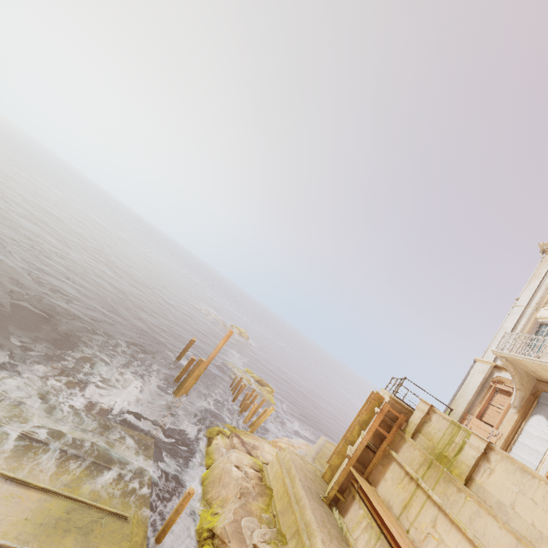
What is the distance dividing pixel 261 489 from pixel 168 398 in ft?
30.8

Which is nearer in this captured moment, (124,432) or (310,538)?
(310,538)

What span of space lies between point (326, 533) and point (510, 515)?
18.1 ft

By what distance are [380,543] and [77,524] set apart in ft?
30.2

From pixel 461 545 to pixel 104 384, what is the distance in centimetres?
1575

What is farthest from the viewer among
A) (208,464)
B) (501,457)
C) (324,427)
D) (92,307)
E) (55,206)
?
(55,206)

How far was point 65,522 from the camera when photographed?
24.3 ft

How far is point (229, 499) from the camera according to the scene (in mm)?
10945

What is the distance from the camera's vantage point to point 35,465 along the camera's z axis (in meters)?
8.31

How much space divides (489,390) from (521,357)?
150 inches

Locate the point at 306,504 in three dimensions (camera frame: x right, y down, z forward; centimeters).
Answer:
(122, 856, 1016)

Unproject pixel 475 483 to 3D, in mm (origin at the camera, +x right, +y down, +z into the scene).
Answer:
(6020, 6250, 8180)

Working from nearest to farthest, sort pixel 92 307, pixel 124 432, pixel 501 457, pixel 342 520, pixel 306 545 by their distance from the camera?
pixel 501 457
pixel 306 545
pixel 342 520
pixel 124 432
pixel 92 307

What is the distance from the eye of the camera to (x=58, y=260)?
28.2 m

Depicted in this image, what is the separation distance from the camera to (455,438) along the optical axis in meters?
9.40

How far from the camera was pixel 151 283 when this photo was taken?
48188mm

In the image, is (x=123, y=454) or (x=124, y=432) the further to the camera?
(x=124, y=432)

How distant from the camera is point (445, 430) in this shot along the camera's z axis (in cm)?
985

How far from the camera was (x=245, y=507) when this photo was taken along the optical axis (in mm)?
10305

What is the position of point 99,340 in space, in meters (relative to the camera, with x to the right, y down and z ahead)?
(-12.25, 4.67, 19.27)

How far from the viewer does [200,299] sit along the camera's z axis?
232ft

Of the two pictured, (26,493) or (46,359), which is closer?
(26,493)

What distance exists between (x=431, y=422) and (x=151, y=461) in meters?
11.4
